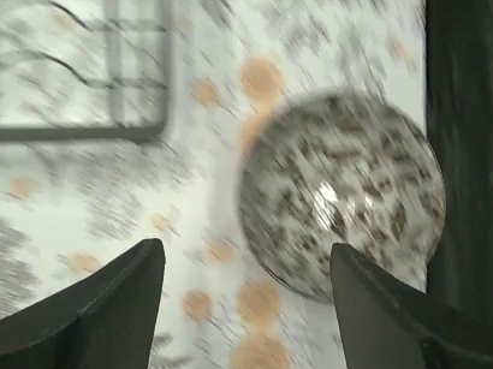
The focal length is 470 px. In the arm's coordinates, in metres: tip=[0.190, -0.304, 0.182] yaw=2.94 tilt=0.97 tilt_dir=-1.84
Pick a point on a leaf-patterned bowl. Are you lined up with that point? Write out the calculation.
Leaf-patterned bowl: at (340, 170)
Where the gripper would land, going straight down: (224, 244)
Error right in the image ≈ 0.074 m
Error up in the image ≈ 0.048 m
Image right, in the arm's axes = (cos(yaw), sin(yaw)) = (cos(2.94), sin(2.94)) = (-0.980, 0.200)
Image up, in the arm's axes = (-sin(yaw), cos(yaw)) = (-0.200, -0.980)
Move = error right × image right + error up × image up = 0.074 × (-0.980, 0.200) + 0.048 × (-0.200, -0.980) = (-0.082, -0.032) m
Target = tip + move = (0.190, -0.304) + (-0.082, -0.032) = (0.108, -0.336) m
Length of the move = √((-0.082)² + (-0.032)²) = 0.088 m
Lined up (within 0.02 m)? 0.088 ≥ 0.02, so no
